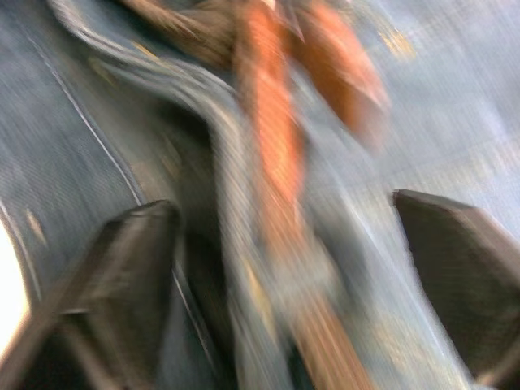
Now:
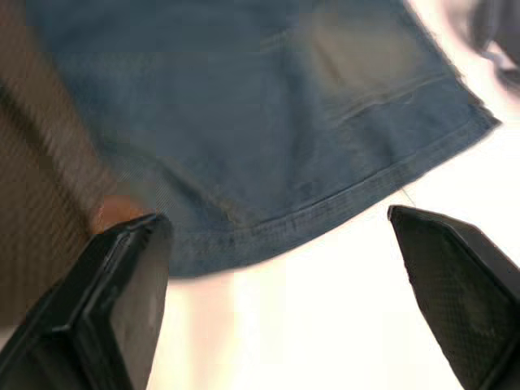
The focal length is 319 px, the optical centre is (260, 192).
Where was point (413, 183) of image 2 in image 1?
out of view
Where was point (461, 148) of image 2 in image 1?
out of view
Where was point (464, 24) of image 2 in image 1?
out of view
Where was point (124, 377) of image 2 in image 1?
on the gripper
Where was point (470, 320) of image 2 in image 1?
on the gripper
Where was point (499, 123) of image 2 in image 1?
out of view
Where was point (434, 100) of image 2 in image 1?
out of view
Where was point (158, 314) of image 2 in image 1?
on the gripper
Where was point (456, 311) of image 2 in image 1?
on the gripper
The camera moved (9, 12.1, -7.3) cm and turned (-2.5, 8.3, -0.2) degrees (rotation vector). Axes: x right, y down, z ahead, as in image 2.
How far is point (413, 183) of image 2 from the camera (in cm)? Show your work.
In image 1: out of view, so can't triangulate
Depth by eye ~ 27.2 cm
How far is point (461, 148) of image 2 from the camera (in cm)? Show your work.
In image 1: out of view, so can't triangulate
Depth by eye ~ 30.2 cm
